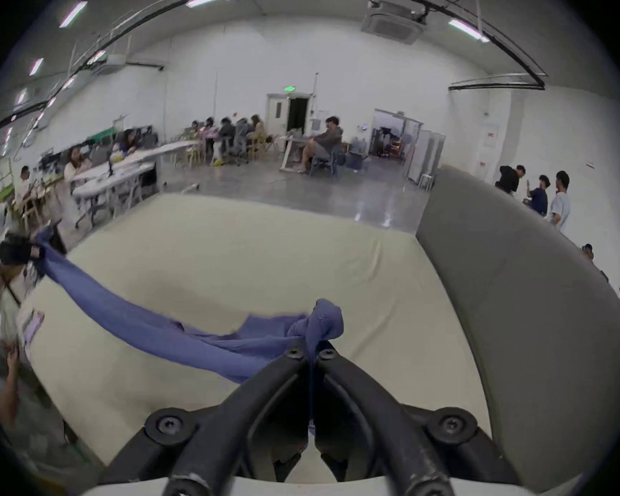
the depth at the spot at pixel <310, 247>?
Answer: 94.5 centimeters.
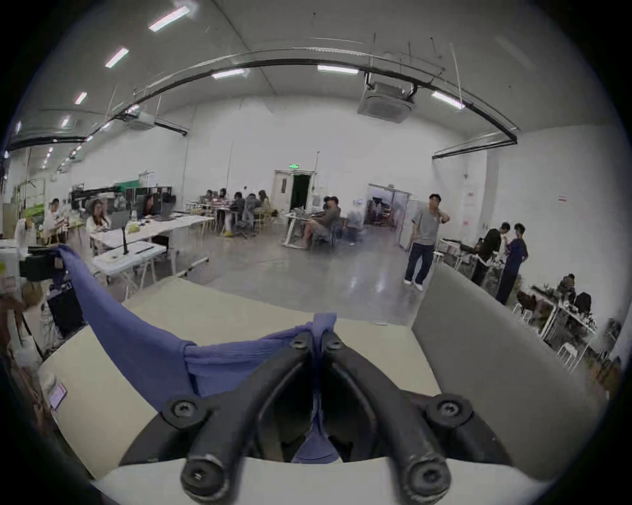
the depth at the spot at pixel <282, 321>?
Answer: 109.7 centimeters.
